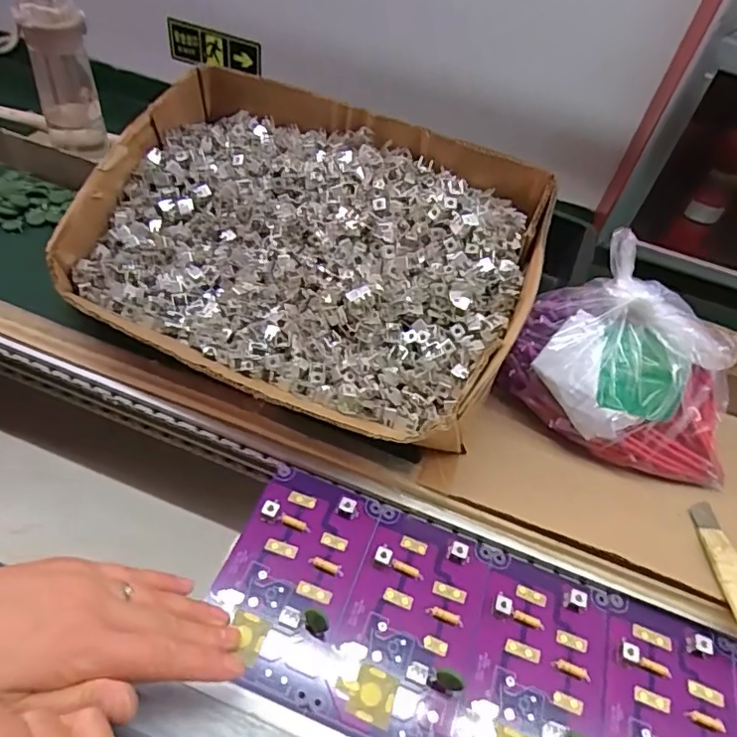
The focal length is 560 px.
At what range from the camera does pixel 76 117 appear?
880 mm

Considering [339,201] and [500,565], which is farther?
[339,201]

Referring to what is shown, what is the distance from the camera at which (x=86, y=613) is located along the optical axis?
0.282 metres

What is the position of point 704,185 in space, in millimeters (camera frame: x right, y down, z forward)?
(1042, -568, 1747)

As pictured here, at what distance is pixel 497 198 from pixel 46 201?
468 mm

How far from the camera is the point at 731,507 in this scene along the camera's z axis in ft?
1.438

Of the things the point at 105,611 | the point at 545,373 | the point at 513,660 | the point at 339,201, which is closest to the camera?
the point at 105,611

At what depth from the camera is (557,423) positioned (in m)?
0.449

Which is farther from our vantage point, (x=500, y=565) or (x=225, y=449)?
(x=225, y=449)

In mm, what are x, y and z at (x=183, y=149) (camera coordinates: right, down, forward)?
(-179, -212, 546)

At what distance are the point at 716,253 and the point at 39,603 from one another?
2159 mm

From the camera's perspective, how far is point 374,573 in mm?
377

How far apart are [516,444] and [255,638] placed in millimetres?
243

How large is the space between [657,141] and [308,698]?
1.667 metres

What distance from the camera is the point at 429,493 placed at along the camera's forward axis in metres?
0.414

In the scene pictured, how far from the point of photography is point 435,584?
1.246 feet

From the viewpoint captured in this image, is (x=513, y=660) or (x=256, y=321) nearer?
(x=513, y=660)

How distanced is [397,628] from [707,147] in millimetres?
1805

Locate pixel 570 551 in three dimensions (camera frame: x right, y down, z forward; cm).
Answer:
(14.2, 12.9, 39.7)

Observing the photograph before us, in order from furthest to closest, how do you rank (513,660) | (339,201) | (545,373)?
(339,201)
(545,373)
(513,660)

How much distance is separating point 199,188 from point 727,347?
0.451 m

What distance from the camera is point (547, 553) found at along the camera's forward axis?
399mm

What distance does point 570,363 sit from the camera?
16.79 inches
